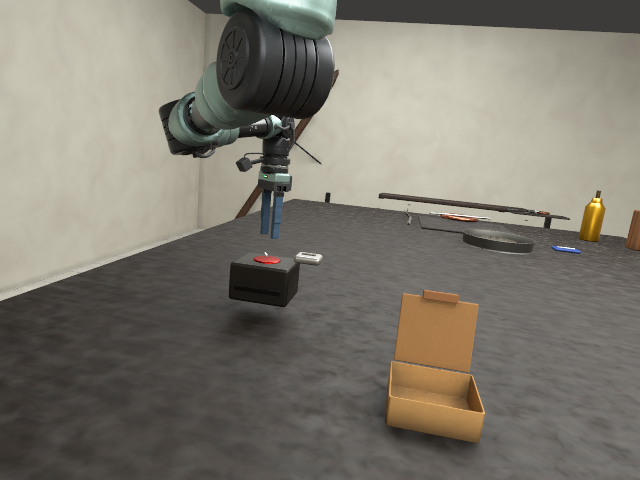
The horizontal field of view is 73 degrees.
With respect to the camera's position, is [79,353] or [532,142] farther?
[532,142]

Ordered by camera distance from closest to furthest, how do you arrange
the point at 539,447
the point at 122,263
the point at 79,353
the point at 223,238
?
the point at 539,447 → the point at 79,353 → the point at 122,263 → the point at 223,238

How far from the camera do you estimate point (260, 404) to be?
0.686 metres

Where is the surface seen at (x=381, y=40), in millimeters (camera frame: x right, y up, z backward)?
(714, 2316, -5045)

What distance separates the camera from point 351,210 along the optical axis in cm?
323.7

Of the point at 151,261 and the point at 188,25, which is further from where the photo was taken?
the point at 188,25

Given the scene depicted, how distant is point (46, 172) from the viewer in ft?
10.716

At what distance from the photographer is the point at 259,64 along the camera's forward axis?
39.3 cm

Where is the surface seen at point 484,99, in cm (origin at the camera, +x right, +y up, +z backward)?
(187.5, 160.2, -495.5)

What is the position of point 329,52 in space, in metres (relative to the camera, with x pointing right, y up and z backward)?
(0.010, 0.189, -0.439)

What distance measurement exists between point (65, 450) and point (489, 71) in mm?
5343

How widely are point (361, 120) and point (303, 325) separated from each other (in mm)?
4570

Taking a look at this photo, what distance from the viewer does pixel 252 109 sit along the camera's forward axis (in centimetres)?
43.5

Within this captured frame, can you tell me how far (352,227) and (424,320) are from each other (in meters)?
1.724

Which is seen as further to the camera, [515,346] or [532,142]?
[532,142]

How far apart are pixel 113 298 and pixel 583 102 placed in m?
5.301

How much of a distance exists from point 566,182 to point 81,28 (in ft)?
16.506

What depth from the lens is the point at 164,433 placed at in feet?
1.958

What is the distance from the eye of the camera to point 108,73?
3.791 metres

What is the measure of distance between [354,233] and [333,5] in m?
1.880

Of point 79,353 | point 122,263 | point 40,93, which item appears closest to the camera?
point 79,353

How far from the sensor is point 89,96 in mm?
3602

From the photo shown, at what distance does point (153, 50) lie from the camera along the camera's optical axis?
4396 mm
